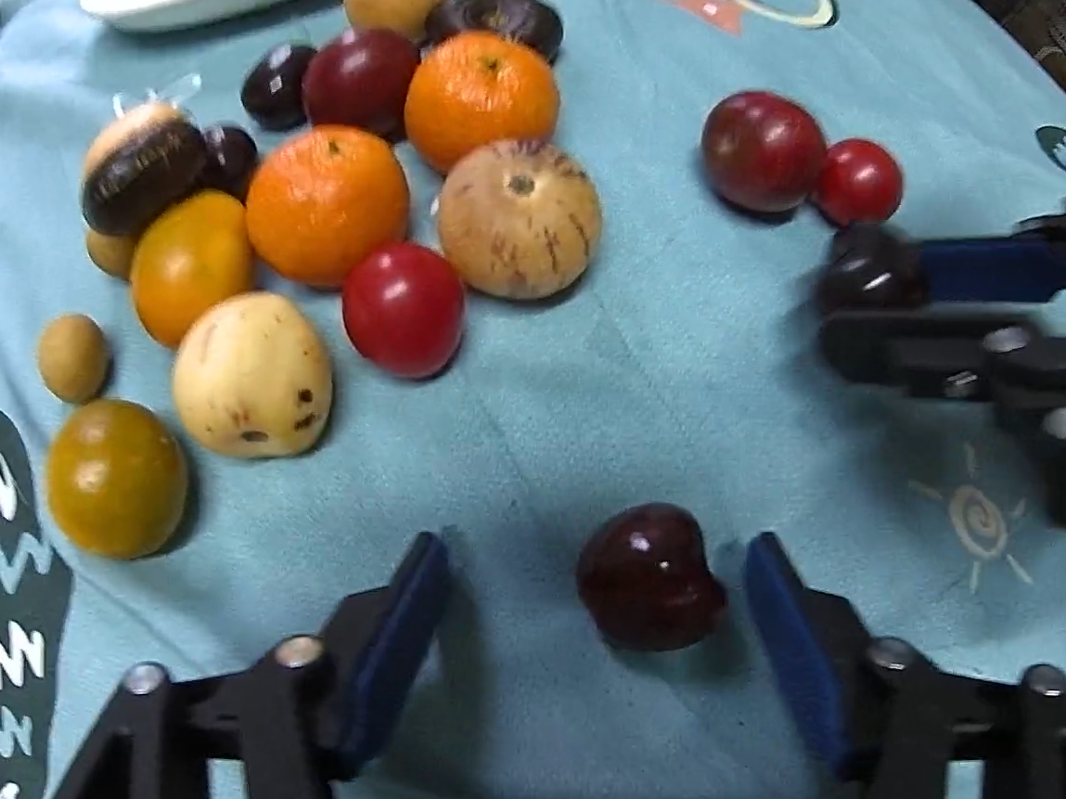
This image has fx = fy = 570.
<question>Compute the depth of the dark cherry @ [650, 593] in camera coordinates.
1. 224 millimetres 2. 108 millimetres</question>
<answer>2</answer>
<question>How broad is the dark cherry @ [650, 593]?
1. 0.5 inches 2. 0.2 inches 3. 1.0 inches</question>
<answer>3</answer>
